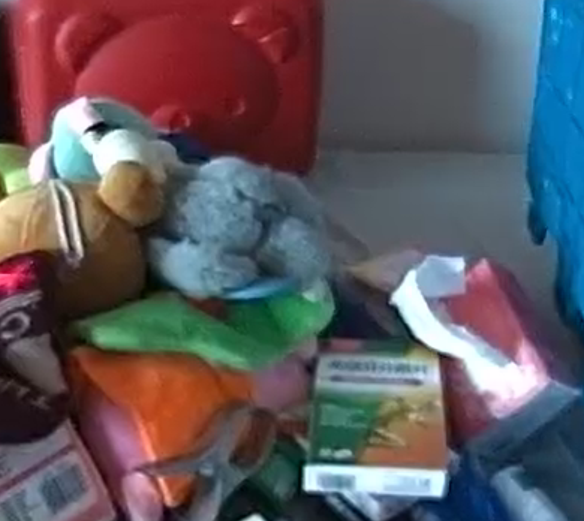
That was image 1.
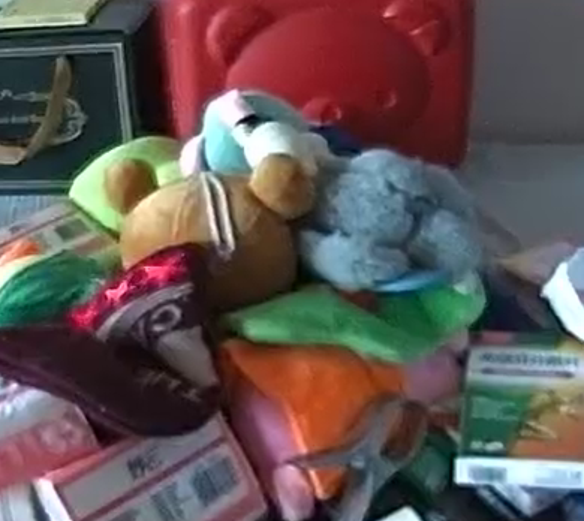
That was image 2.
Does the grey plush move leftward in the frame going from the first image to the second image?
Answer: no
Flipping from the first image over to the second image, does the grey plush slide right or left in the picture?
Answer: right
